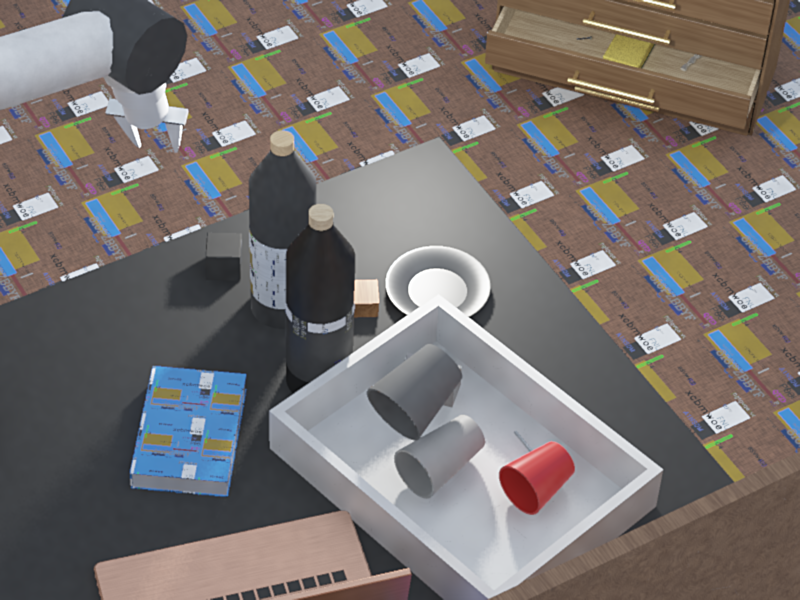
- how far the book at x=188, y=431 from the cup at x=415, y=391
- 1.0 ft.
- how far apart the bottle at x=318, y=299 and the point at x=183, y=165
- 5.2 ft.
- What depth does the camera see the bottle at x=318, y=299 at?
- 9.4 ft.
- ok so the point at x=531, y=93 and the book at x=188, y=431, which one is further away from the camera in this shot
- The point at x=531, y=93.
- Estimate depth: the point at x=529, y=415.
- 9.8 ft.
